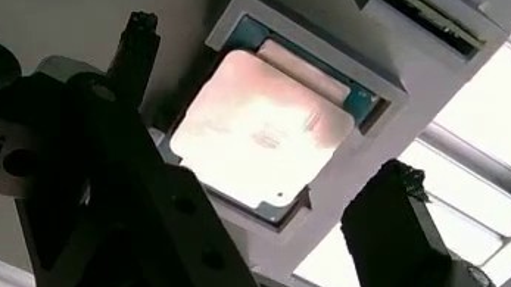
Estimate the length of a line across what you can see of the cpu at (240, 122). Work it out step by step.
True size ≈ 4.3 cm
Edges: (199, 92), (314, 177)
Apparent size = √((314 - 199)² + (177 - 92)²) = 143 px
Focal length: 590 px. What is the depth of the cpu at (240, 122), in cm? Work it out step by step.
Distance = focal length · true size / apparent size = 590 · 4.3 / 143 = 17.7 cm
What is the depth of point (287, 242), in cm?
20.7
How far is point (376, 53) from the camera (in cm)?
16.9
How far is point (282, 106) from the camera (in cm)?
16.4
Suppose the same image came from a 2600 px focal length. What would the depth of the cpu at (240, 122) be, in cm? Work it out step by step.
Distance = focal length · true size / apparent size = 2600 · 4.3 / 143 = 78.2 cm
